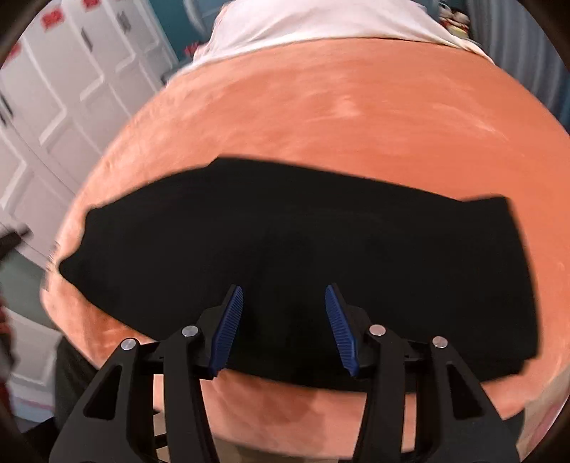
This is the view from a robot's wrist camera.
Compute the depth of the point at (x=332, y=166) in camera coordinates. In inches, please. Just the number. 9.4
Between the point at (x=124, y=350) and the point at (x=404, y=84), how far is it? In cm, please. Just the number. 52.4
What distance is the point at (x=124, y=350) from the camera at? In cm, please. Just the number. 6.0
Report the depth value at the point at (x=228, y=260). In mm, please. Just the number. 208
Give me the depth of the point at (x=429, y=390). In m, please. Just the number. 0.050
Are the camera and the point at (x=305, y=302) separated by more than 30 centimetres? No
